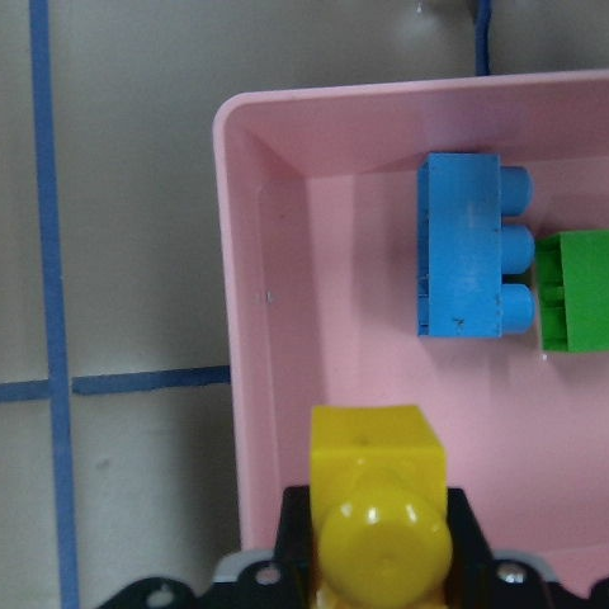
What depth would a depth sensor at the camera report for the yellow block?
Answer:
Around 4.9 in
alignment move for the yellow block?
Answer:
Left 0.1 in, up 0.8 in
